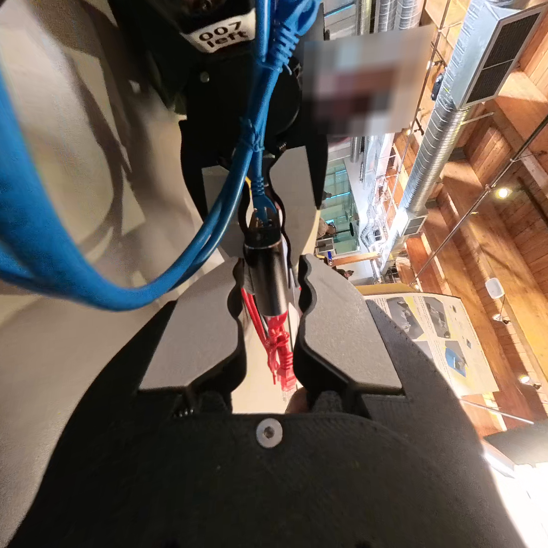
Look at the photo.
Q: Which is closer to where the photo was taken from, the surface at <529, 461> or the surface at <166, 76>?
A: surface at <166, 76>
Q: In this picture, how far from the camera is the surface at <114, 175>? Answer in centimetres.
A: 14.8
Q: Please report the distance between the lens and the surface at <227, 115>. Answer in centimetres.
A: 14.4
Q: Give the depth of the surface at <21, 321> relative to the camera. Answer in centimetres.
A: 9.1
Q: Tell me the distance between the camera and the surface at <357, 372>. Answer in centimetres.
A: 6.6
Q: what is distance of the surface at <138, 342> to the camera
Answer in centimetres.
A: 7.6
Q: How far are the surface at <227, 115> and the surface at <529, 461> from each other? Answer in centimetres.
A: 87.9
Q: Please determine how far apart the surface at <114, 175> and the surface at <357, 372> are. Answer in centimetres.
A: 17.6
